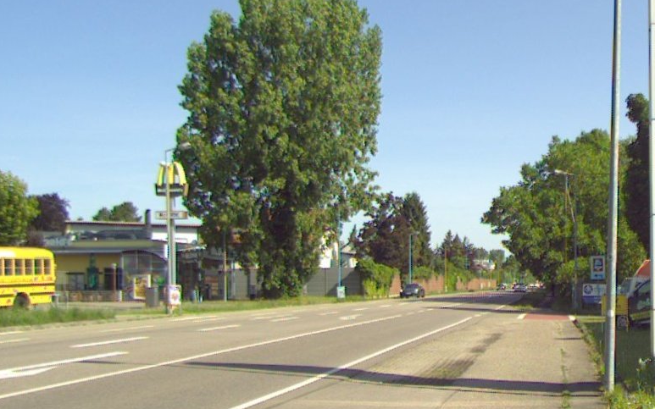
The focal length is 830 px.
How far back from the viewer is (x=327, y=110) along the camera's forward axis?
238ft

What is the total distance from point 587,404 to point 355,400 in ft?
8.90

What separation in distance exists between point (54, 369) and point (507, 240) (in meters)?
50.0

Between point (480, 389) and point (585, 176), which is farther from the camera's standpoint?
point (585, 176)

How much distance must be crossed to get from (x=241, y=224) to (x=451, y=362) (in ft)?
180

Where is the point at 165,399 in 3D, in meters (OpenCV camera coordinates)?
(-1.79, 2.12, 9.78)

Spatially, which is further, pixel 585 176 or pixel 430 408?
pixel 585 176

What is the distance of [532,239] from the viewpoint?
57925 millimetres

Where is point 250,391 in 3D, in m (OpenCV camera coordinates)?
(-0.92, 2.21, 10.49)

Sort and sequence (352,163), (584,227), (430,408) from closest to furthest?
(430,408) < (584,227) < (352,163)

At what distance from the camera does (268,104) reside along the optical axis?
65.6 meters

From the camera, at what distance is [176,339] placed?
1843 centimetres

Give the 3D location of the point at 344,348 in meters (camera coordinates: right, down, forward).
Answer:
(0.35, 2.73, 16.58)

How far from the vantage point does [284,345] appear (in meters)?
17.1

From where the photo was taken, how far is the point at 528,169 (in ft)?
199

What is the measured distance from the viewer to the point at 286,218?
7055cm

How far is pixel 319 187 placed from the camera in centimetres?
7048

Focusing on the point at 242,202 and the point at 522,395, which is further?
the point at 242,202

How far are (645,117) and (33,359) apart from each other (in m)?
10.1

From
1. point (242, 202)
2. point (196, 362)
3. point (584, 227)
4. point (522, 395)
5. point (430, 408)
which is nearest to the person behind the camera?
point (430, 408)

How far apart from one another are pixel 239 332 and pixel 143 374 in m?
8.55

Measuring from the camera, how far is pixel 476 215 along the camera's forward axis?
194ft

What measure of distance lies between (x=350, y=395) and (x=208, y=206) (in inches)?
2585
